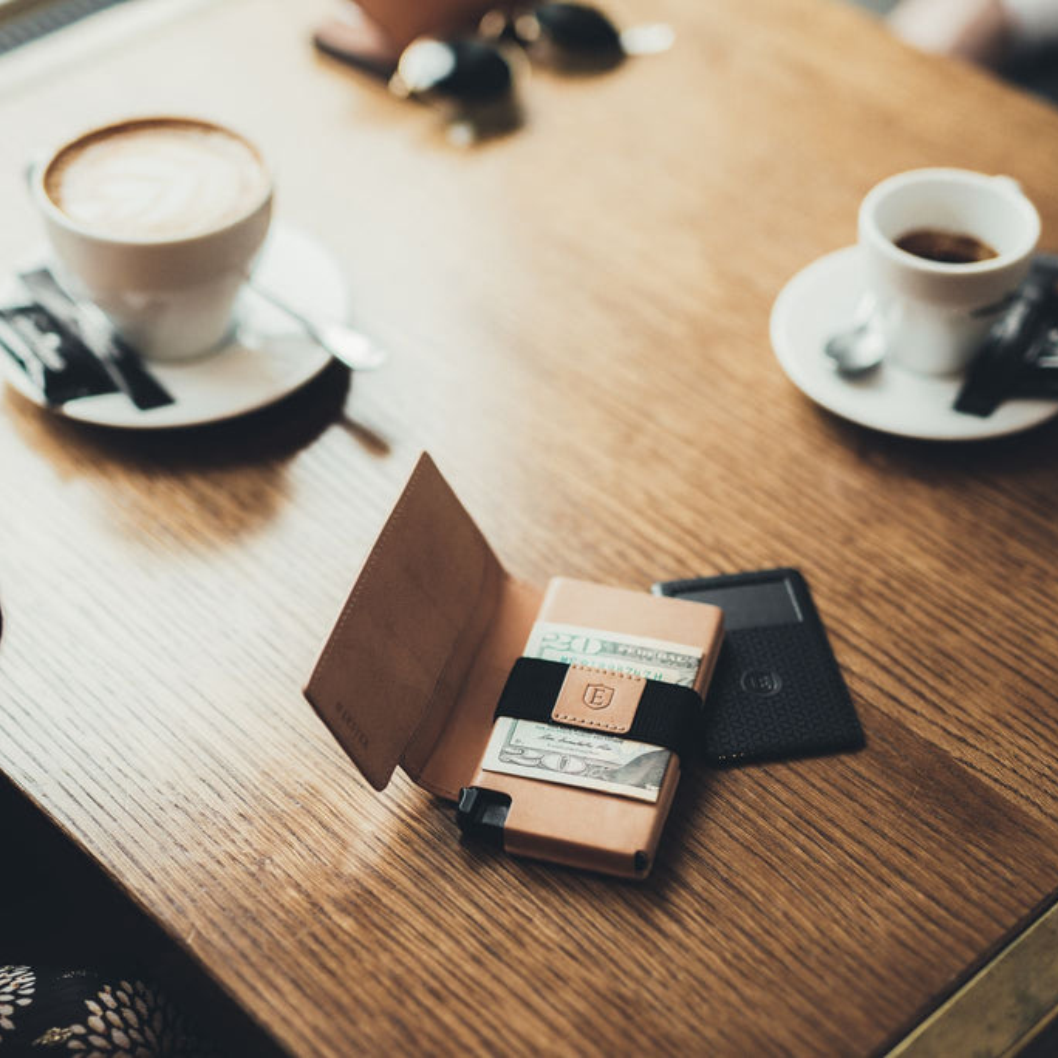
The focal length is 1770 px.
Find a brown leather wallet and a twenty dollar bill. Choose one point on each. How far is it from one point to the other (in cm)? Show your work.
Brown leather wallet: at (463, 664), depth ≈ 69.6 cm
Twenty dollar bill: at (583, 743), depth ≈ 66.1 cm
Difference across the image ≈ 5.3 cm
Depth difference = 69.6 - 66.1 = 3.5 cm
Straight-line distance = √(difference across the image² + depth difference²) = √(5.3² + 3.5²) = 6.4 cm
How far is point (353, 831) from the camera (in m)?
0.659
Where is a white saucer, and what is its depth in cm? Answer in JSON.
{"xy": [242, 358], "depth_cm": 82.6}
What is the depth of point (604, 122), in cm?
97.5
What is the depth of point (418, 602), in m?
0.666
